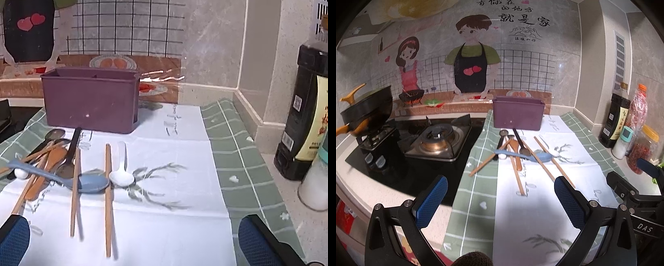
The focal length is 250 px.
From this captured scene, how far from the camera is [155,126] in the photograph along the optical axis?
50.6 centimetres

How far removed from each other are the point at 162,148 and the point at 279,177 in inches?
8.21

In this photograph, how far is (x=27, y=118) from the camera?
0.491m

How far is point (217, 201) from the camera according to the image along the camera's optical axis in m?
0.316

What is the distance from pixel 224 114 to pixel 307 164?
22.7cm

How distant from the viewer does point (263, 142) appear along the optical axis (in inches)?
17.20

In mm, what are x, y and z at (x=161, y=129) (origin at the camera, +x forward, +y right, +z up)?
(496, -5, 6)

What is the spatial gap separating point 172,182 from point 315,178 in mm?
212

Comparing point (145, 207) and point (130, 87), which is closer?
point (145, 207)

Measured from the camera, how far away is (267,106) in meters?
0.424

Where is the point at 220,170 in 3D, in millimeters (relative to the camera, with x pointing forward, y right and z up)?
(386, 90, -58)

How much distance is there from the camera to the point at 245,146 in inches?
16.88

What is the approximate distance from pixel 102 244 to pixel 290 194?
0.283 m

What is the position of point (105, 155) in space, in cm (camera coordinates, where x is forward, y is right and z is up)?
(39.6, -9.6, -3.7)

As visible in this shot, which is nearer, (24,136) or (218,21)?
(24,136)

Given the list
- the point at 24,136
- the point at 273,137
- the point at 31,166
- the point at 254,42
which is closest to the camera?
the point at 31,166

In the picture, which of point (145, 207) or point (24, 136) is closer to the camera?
point (145, 207)

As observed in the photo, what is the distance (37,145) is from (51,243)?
0.746ft

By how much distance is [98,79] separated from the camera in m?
0.420

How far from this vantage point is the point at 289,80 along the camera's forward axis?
1.303ft

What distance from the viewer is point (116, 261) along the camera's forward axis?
223 millimetres

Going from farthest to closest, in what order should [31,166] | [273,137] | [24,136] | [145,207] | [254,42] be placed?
[254,42] > [273,137] > [24,136] > [31,166] > [145,207]

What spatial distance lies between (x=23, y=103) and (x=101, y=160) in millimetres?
349
